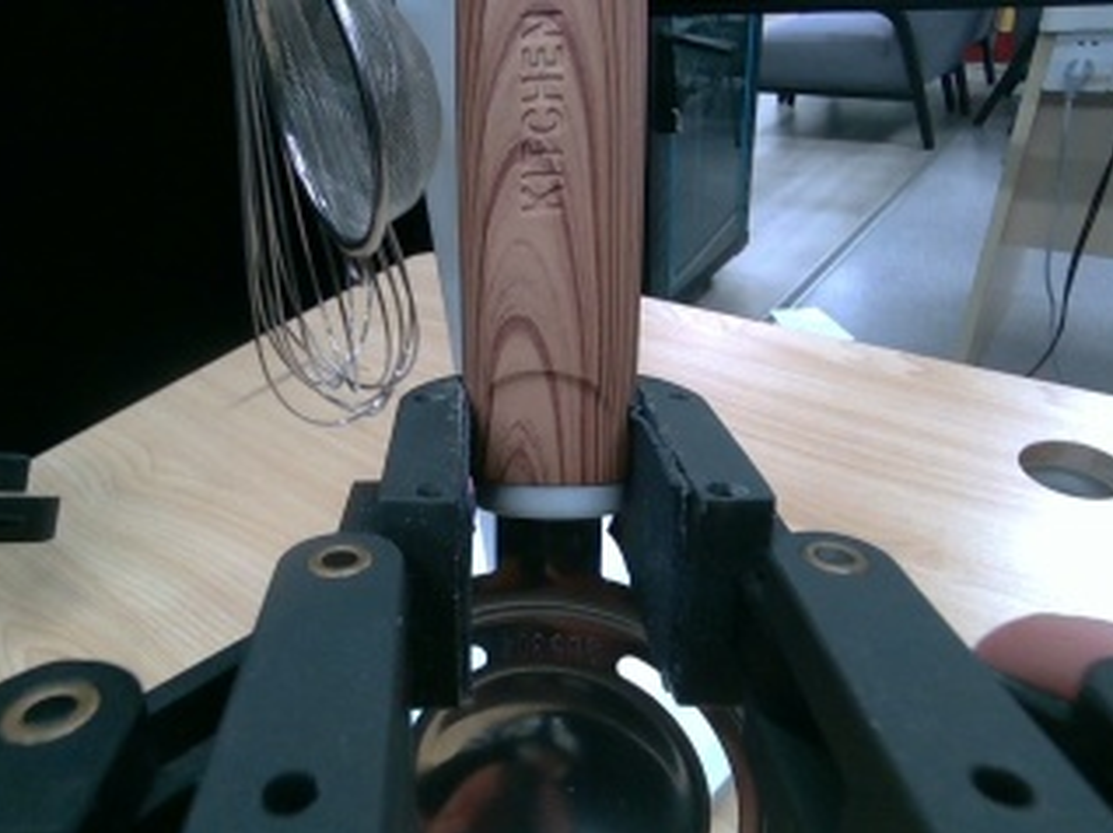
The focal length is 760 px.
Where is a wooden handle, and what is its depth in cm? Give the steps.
Pixel: (551, 54)
Endpoints: (460, 243), (638, 243)
Size in pixels = 638 - 460 = 178 px
Physical size ≈ 2.3 cm
Distance = focal length * physical size / size in pixels = 760 * 2.3 / 178 = 9.8 cm
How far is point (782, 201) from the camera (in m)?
2.52
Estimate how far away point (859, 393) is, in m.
0.47
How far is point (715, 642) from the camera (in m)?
0.08
